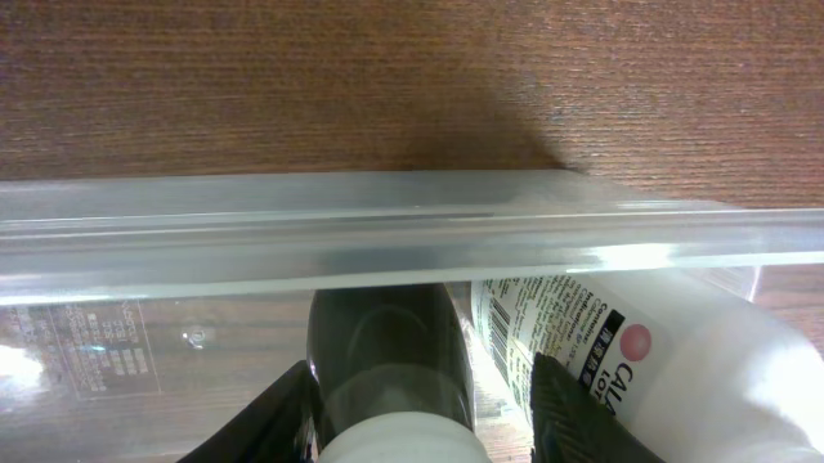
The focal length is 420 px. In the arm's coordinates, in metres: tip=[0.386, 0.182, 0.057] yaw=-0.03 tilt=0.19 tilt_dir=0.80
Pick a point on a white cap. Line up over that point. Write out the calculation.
White cap: pixel (407, 436)
Spot straight below the gripper: (386, 272)
Error right in the image ≈ -0.003 m
Error up in the image ≈ 0.010 m (measured parallel to the ground, though from here the point appears below the landing spot)
Image right, in the arm's axes = (cos(yaw), sin(yaw)) = (cos(-0.03), sin(-0.03)) = (1.000, -0.030)
Image up, in the arm's axes = (-sin(yaw), cos(yaw)) = (0.030, 1.000)
Move = error right × image right + error up × image up = -0.003 × (1.000, -0.030) + 0.010 × (0.030, 1.000) = (-0.003, 0.010) m
Goal = tip + move = (0.386, 0.182) + (-0.003, 0.010) = (0.383, 0.192) m
Distance to move = √((-0.003)² + 0.010²) = 0.010 m
Lined up already (within 0.02 m)? 0.010 < 0.02, so yes
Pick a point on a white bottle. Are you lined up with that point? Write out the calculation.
White bottle: pixel (702, 372)
Spot straight below the gripper: (386, 272)
Error right in the image ≈ 0.040 m
Error up in the image ≈ 0.022 m (measured parallel to the ground, though from here the point appears below the landing spot)
Image right, in the arm's axes = (cos(yaw), sin(yaw)) = (cos(-0.03), sin(-0.03)) = (1.000, -0.030)
Image up, in the arm's axes = (-sin(yaw), cos(yaw)) = (0.030, 1.000)
Move = error right × image right + error up × image up = 0.040 × (1.000, -0.030) + 0.022 × (0.030, 1.000) = (0.041, 0.021) m
Goal = tip + move = (0.386, 0.182) + (0.041, 0.021) = (0.427, 0.203) m
Distance to move = √(0.041² + 0.021²) = 0.046 m
Lined up (within 0.02 m)? 0.046 ≥ 0.02, so no
